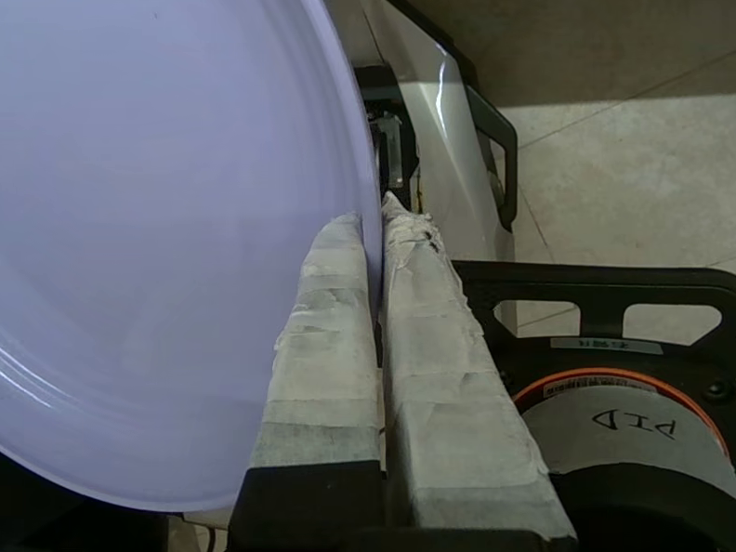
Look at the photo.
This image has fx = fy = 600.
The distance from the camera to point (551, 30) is 87.8 cm.
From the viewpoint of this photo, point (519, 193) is 100.0 cm away.
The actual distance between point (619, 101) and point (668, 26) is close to 11.4 cm.
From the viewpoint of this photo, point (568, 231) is 100.8 cm away.
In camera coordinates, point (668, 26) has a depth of 84.2 cm.
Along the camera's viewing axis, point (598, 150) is 93.7 cm out.
